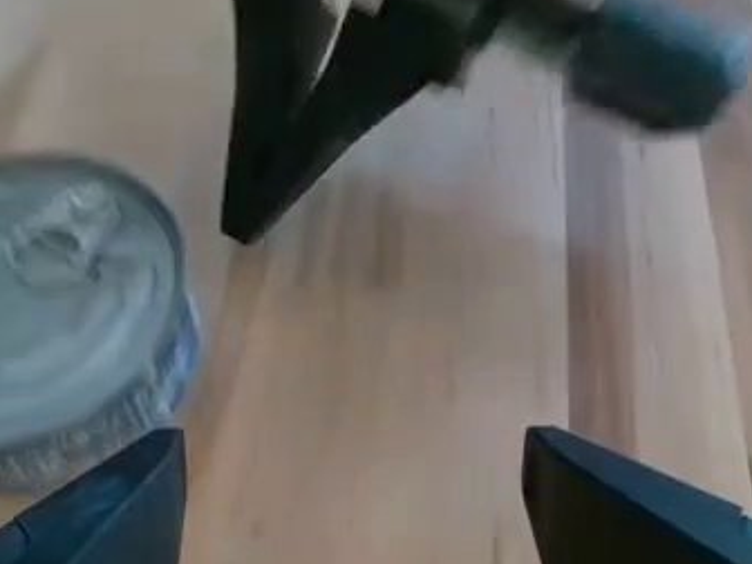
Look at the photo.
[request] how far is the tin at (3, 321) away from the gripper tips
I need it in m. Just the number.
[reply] 0.105
